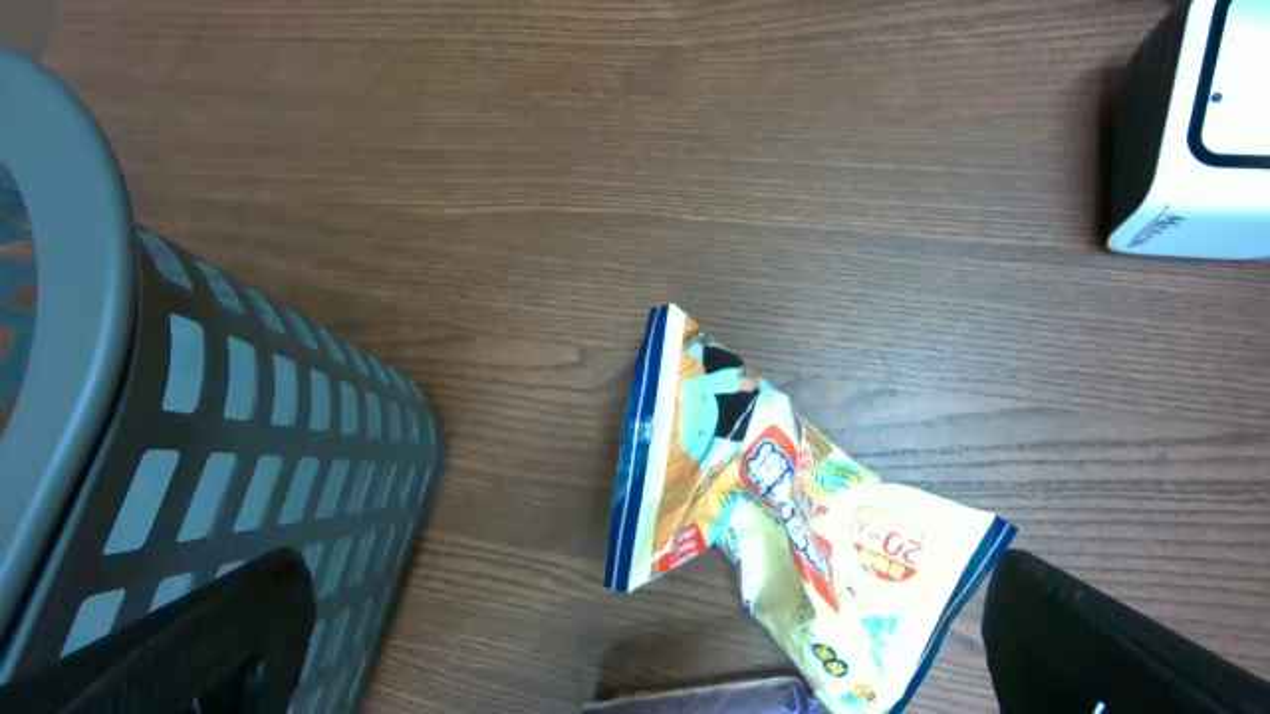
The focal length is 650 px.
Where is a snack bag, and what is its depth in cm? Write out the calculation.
Pixel: (866, 556)
Edge pixels: (623, 434), (941, 637)
Apparent span = √((941 − 623)² + (637 − 434)²) = 377 px
Physical span ≈ 18.1 cm
Distance = focal length × physical span ÷ apparent span = 650 × 18.1 ÷ 377 = 31.2 cm
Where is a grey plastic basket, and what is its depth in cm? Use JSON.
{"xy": [219, 439], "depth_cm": 18.4}
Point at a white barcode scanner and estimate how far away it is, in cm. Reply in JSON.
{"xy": [1193, 110], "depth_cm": 29.8}
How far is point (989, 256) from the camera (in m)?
0.373
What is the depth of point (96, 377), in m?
0.124
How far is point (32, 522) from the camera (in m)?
0.120
